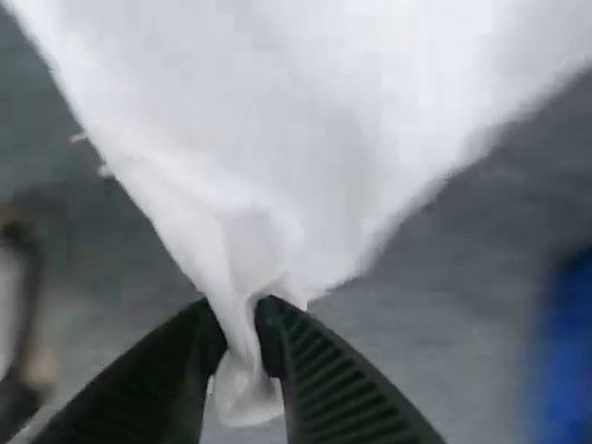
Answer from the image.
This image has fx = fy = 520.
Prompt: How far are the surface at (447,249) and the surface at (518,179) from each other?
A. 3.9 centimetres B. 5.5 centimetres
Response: A. 3.9 centimetres

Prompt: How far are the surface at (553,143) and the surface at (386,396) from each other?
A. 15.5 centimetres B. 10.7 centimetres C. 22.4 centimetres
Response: A. 15.5 centimetres

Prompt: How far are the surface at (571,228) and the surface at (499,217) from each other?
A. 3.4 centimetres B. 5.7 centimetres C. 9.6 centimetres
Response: A. 3.4 centimetres

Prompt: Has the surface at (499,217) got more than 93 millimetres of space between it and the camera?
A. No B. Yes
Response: B. Yes

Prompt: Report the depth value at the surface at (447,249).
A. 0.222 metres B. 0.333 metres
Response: A. 0.222 metres

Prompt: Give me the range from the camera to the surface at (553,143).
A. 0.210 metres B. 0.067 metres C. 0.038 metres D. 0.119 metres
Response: A. 0.210 metres

